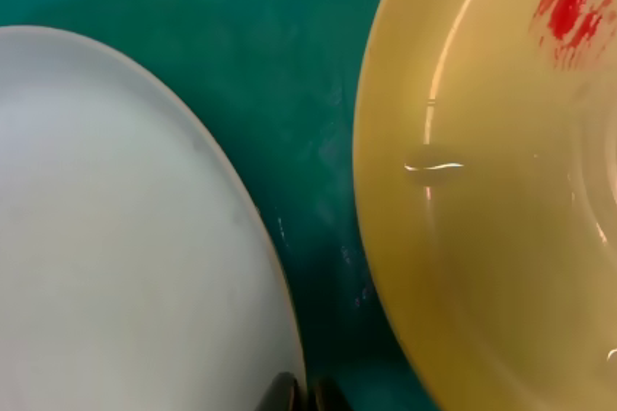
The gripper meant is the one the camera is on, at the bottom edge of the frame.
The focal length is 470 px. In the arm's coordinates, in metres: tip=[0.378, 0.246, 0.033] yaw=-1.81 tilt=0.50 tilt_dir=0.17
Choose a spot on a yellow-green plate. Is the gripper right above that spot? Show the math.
Yellow-green plate: at (598, 229)
Where the gripper would land: (330, 359)
Error right in the image ≈ 0.064 m
Error up in the image ≈ 0.035 m
Image right, in the arm's axes = (cos(yaw), sin(yaw)) = (cos(-1.81), sin(-1.81)) = (-0.237, -0.972)
Image up, in the arm's axes = (-sin(yaw), cos(yaw)) = (0.972, -0.237)
Move = error right · image right + error up · image up = 0.064 · (-0.237, -0.972) + 0.035 · (0.972, -0.237) = (0.019, -0.071) m
Target = tip + move = (0.378, 0.246) + (0.019, -0.071) = (0.397, 0.175) m
Distance to move = √(0.019² + (-0.071)²) = 0.073 m
Lined up (within 0.02 m)? 0.073 ≥ 0.02, so no
